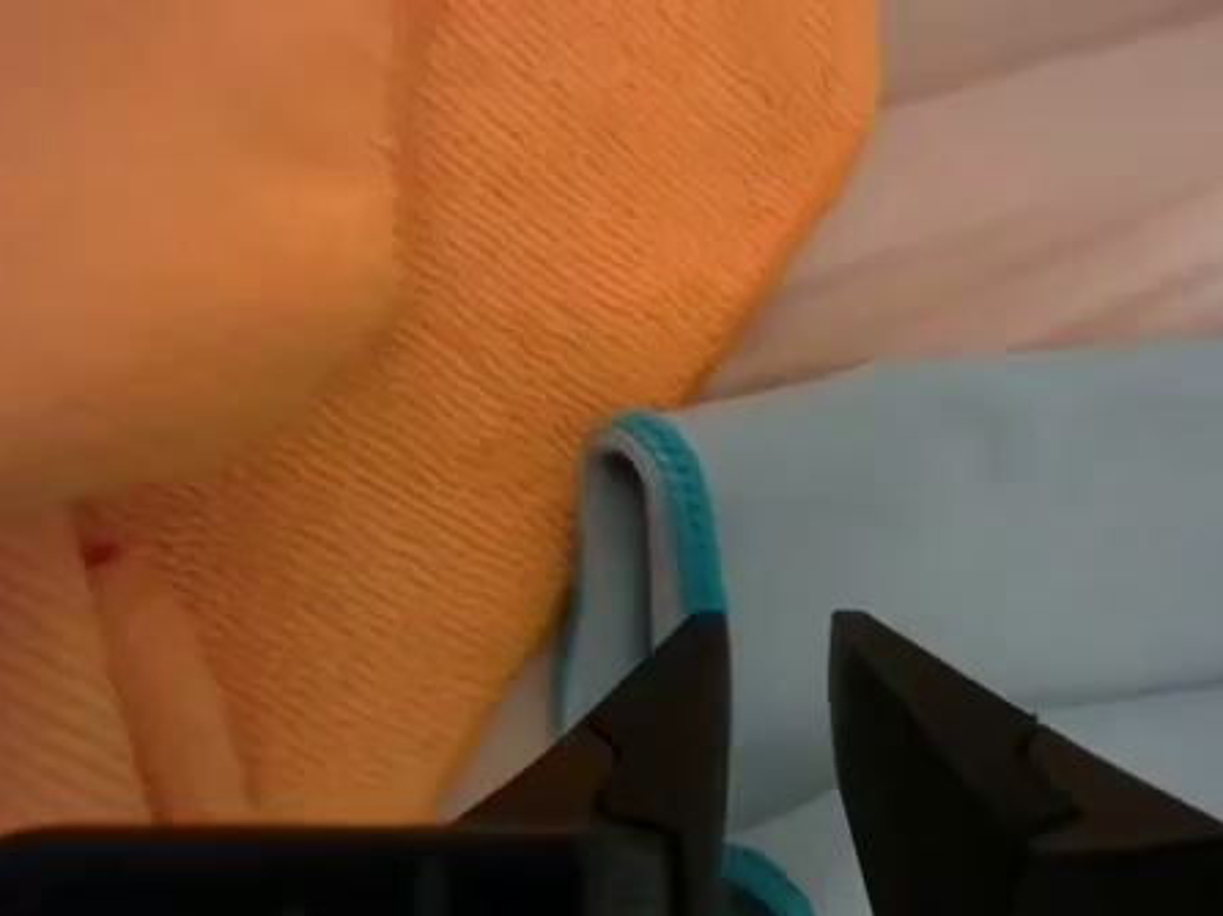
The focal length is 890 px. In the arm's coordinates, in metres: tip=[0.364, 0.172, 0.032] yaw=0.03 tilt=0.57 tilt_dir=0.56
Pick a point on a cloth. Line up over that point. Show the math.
Cloth: at (1213, 536)
Going straight down, the gripper lands at: (657, 609)
Error right in the image ≈ 0.151 m
Error up in the image ≈ 0.003 m
Image right, in the arm's axes = (cos(yaw), sin(yaw)) = (cos(0.03), sin(0.03)) = (1.000, 0.030)
Image up, in the arm's axes = (-sin(yaw), cos(yaw)) = (-0.030, 1.000)
Move = error right × image right + error up × image up = 0.151 × (1.000, 0.030) + 0.003 × (-0.030, 1.000) = (0.151, 0.008) m
Target = tip + move = (0.364, 0.172) + (0.151, 0.008) = (0.515, 0.180) m
Length of the move = √(0.151² + 0.008²) = 0.151 m
Already lined up (within 0.02 m)? 0.151 ≥ 0.02, so no
